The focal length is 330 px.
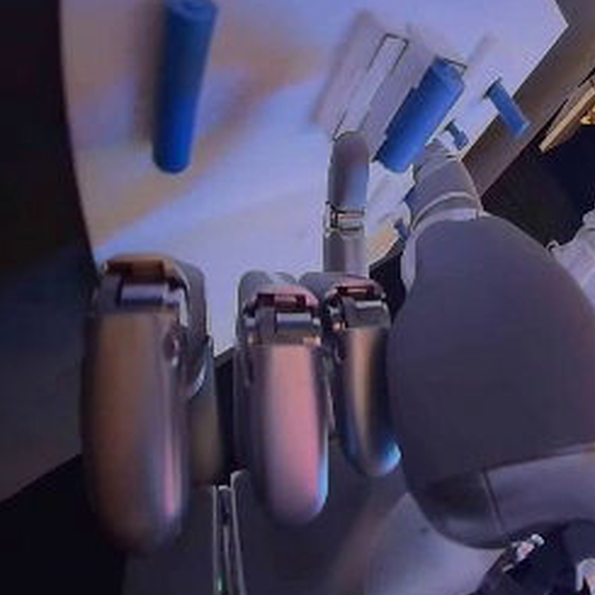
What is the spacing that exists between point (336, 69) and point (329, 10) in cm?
2.9

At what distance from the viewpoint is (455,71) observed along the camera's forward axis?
0.440ft

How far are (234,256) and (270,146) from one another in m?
0.08

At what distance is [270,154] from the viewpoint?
15.6 centimetres

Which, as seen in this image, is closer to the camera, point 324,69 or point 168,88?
point 168,88

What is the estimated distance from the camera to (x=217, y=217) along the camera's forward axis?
17.4cm

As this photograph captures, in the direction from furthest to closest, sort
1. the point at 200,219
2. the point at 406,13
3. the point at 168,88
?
the point at 200,219, the point at 406,13, the point at 168,88

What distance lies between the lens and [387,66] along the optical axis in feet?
0.41

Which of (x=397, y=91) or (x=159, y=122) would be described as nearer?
(x=159, y=122)

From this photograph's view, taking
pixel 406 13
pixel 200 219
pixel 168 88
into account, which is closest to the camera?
pixel 168 88

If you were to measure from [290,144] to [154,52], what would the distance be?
84 millimetres

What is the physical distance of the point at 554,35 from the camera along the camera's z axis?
0.20 meters

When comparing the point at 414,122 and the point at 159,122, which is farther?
the point at 414,122

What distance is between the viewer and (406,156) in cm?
16.6

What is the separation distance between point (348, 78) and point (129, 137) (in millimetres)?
92

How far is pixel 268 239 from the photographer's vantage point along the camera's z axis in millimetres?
227

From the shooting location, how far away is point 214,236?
0.612 feet

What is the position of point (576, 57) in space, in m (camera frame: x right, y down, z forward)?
(0.377, -0.270, 0.284)

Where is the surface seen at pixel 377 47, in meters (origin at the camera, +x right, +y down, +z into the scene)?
(0.029, -0.081, 0.113)

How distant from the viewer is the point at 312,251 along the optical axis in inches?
11.40

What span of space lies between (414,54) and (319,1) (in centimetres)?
5.2

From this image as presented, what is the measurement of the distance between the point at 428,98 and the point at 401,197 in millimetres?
170

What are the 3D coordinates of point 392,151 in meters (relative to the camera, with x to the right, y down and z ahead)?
(0.050, -0.064, 0.166)
